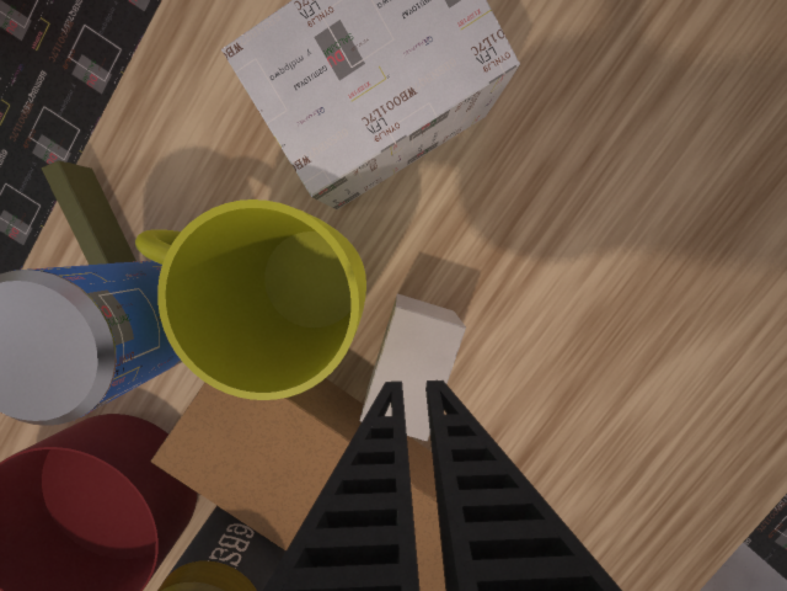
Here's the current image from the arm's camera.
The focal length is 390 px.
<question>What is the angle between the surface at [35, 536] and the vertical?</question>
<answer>~3 degrees</answer>
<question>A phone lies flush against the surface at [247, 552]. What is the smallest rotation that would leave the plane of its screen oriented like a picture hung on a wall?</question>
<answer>~0 degrees</answer>
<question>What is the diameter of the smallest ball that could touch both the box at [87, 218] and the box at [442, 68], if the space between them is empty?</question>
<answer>~13.2 centimeters</answer>
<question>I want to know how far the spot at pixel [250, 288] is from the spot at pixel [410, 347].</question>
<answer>~11.0 centimeters</answer>
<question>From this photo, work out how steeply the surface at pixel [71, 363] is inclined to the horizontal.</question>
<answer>~0 degrees</answer>
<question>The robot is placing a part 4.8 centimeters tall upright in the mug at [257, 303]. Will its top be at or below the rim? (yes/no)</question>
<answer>yes</answer>
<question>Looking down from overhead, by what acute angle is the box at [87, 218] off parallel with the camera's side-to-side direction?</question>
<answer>~68 degrees</answer>
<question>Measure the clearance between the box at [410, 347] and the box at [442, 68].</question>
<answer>~7.1 centimeters</answer>
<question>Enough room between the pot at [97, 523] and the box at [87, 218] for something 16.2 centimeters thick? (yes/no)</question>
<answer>no</answer>
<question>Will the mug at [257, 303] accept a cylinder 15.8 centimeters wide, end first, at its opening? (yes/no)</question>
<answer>no</answer>
